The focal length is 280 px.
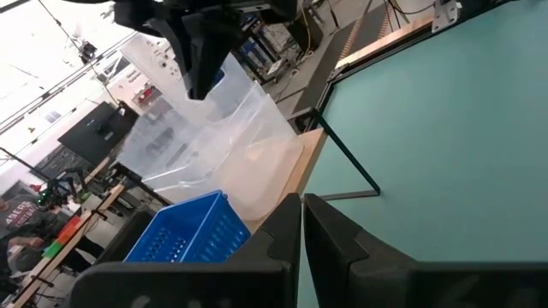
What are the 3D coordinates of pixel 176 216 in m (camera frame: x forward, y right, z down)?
(0.353, -0.127, 0.075)

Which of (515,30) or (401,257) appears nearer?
(401,257)

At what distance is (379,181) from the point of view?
458 mm

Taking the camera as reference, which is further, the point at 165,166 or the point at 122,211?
the point at 122,211

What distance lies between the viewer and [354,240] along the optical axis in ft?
0.221

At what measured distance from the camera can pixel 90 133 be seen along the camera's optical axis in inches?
112.09

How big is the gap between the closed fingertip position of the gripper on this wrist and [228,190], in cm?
18.7

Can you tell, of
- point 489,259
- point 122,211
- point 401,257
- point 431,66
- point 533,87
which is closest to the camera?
point 401,257

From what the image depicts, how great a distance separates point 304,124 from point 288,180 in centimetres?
44.1

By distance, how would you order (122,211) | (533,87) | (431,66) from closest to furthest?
(533,87)
(431,66)
(122,211)

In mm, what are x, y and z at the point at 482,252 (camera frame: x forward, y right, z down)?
(294, 220, 103)

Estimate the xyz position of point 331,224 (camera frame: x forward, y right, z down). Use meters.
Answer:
(0.077, 0.015, 0.019)

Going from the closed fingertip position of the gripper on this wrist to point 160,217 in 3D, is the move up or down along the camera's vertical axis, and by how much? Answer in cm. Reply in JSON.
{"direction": "down", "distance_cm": 6.2}

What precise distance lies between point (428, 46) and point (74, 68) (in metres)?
4.324

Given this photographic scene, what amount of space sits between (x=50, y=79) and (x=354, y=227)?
14.914 feet

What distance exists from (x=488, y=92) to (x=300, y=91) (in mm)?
2940

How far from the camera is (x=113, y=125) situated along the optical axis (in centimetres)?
299.1

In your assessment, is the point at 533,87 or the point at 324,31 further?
the point at 324,31

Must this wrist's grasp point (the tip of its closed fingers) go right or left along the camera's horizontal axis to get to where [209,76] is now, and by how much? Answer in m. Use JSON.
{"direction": "left", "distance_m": 0.075}

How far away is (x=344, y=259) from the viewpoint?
0.060 m

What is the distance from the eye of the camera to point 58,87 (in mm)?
3486

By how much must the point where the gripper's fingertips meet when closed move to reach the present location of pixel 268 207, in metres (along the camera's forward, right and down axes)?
(0.211, -0.020, 0.039)

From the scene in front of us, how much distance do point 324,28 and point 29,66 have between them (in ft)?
13.004

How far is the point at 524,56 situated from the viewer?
43.6 centimetres

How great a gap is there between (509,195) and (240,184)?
306 millimetres

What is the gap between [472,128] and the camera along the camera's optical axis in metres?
0.407

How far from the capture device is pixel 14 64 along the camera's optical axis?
10.754 feet
